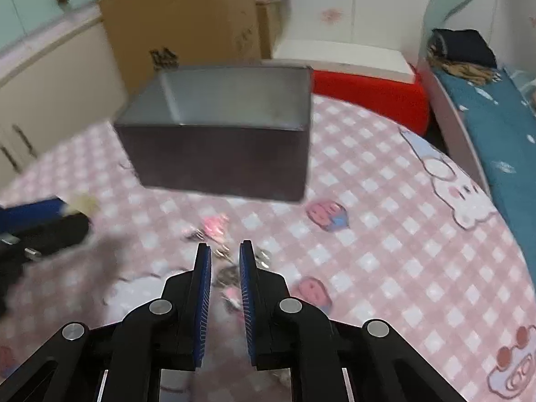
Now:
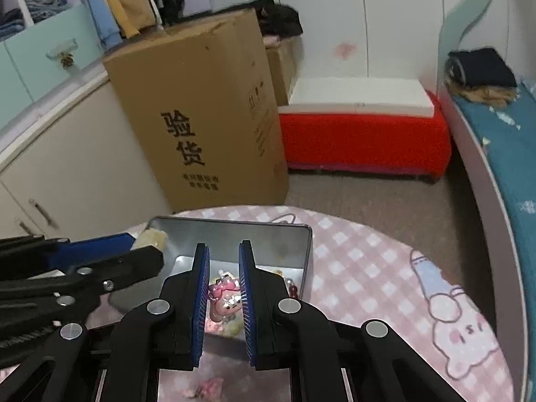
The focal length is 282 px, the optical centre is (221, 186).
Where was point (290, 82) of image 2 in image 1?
[275, 38]
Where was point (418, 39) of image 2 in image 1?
[403, 13]
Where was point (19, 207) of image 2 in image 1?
[2, 133]
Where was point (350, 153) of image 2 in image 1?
hidden
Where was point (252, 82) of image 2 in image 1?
[242, 27]
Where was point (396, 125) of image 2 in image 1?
[376, 86]
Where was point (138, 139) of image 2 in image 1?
[124, 79]
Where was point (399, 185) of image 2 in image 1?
hidden
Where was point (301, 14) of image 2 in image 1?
out of view
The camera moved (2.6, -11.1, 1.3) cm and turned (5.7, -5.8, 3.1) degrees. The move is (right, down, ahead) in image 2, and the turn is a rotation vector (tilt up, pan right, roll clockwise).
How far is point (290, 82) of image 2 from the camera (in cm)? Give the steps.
Match in image 1: (275, 38)
Lens distortion: too large to triangulate
Depth ≈ 117.0 cm
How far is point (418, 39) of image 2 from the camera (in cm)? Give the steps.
Match in image 1: (403, 13)
Lens distortion: too large to triangulate
Depth ≈ 93.9 cm
